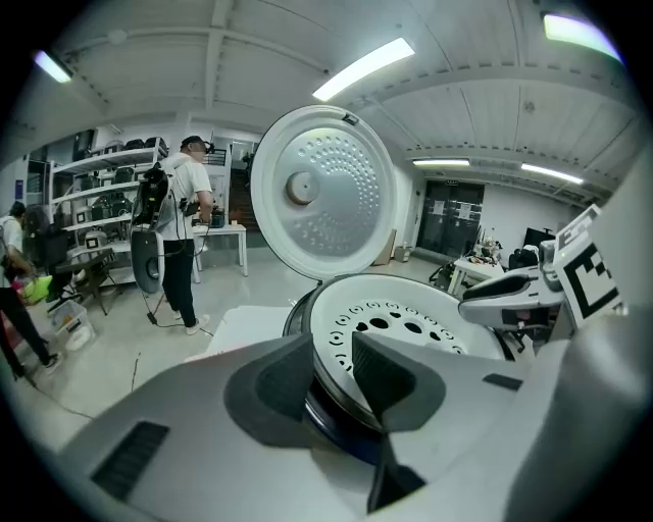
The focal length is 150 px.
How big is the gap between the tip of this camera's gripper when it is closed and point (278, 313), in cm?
42.2

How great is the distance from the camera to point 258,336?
1.191 feet

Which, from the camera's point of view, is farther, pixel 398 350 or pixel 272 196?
pixel 272 196

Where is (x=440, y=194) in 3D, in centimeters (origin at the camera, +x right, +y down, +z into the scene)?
(350.3, -211.1, 410.4)

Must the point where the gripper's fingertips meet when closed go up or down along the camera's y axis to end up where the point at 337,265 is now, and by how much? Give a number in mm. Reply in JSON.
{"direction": "up", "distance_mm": 44}

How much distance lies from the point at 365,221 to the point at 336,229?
0.068m

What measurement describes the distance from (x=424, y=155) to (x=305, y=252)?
416.8 cm

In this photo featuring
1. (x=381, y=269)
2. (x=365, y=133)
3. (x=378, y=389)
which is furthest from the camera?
(x=381, y=269)

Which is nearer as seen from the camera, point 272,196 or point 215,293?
point 272,196

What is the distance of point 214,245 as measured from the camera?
244.6 centimetres

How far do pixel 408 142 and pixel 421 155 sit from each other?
487 millimetres

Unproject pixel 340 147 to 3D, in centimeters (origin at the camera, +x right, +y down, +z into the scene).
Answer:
(1.4, -16.9, 20.0)

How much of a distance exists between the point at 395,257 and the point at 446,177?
274.6cm

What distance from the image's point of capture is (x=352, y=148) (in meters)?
0.212

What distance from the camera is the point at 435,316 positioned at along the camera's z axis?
7.87 inches

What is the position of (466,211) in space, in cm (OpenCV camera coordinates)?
(403.0, -143.8, 357.4)

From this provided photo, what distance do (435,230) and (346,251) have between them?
5.495 meters

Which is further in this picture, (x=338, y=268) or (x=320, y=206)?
(x=338, y=268)

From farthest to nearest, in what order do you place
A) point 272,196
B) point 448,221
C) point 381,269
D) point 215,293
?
point 448,221 → point 381,269 → point 215,293 → point 272,196

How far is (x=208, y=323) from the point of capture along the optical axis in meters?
1.219

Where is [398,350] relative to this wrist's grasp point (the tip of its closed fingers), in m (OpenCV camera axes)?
(0.028, -0.005, -0.038)

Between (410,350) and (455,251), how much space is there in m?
5.478

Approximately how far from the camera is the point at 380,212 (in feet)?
0.928

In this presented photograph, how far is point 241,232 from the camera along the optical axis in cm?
204.6

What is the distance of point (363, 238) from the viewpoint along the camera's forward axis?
0.276 m

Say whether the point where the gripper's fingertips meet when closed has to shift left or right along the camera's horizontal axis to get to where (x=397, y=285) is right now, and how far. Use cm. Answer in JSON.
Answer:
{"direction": "right", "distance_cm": 9.9}

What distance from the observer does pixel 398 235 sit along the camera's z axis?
3.992m
